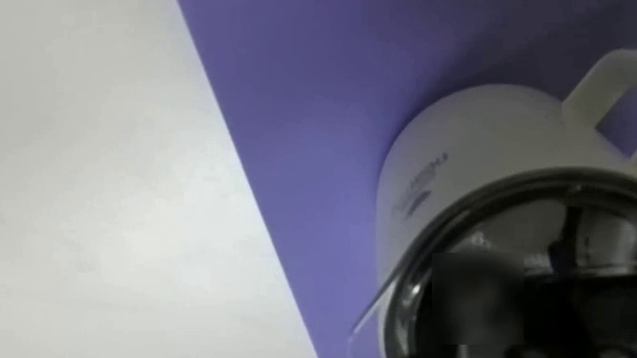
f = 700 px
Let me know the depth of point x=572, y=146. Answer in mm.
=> approximately 184 mm
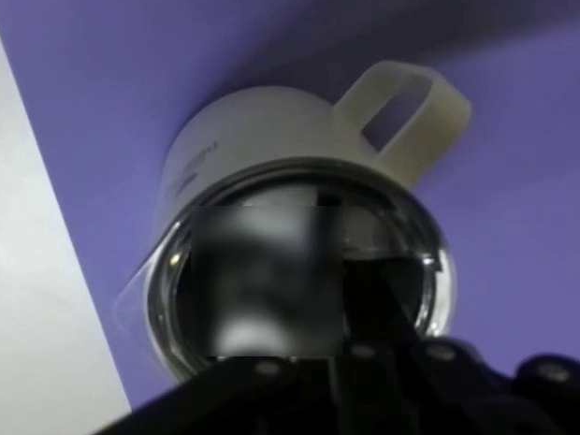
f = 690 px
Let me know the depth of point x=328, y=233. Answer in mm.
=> approximately 201 mm
